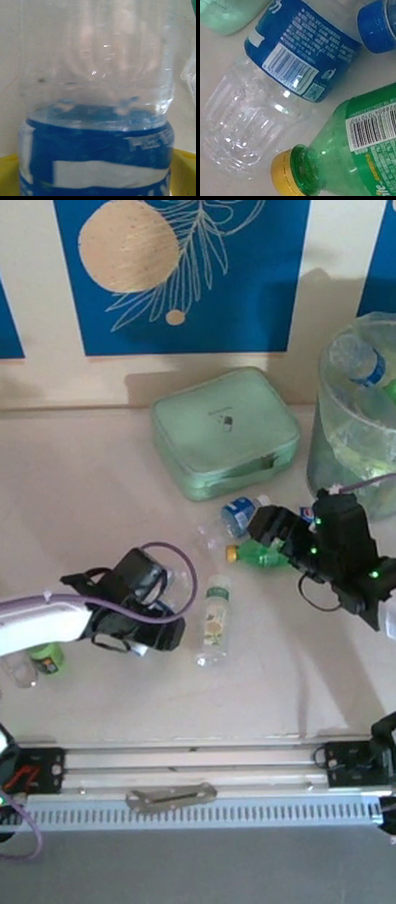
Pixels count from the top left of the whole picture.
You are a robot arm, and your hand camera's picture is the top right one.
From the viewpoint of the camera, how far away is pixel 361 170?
0.183 meters

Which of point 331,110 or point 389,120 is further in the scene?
point 331,110

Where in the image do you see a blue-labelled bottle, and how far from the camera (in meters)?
(295,51), 0.220 meters

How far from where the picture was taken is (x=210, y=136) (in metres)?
0.243

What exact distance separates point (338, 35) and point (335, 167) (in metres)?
0.075

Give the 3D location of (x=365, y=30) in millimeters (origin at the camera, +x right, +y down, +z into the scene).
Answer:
(37, -38, 222)

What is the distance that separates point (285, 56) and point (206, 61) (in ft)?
0.496

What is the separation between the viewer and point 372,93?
19.9 cm

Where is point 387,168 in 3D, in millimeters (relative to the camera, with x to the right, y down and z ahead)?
(40, 32, 177)

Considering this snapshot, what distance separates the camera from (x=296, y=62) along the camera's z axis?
22.2 cm

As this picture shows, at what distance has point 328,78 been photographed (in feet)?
0.763

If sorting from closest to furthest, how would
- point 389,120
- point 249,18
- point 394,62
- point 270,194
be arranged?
point 389,120 → point 394,62 → point 270,194 → point 249,18

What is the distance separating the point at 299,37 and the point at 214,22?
0.395 ft

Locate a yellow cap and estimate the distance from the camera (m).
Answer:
(285,174), 0.222 m

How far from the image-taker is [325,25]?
21.9 cm

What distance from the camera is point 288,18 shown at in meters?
0.221

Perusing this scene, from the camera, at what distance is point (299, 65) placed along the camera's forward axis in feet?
0.729

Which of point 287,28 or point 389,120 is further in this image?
point 287,28

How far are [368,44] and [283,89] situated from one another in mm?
55
